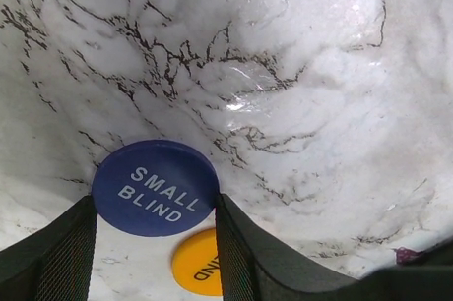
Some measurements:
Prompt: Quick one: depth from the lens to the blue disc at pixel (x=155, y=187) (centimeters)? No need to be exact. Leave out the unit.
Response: 14

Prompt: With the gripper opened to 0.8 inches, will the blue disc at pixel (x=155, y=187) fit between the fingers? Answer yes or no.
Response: no

